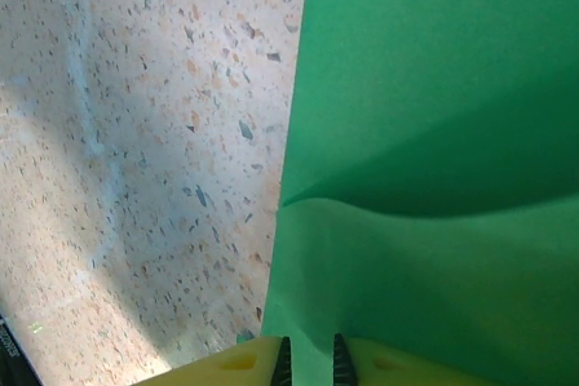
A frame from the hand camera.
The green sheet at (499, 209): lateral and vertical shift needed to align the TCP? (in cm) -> 2.3 centimetres to the right and 4.0 centimetres up
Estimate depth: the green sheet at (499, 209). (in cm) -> around 6.3 centimetres
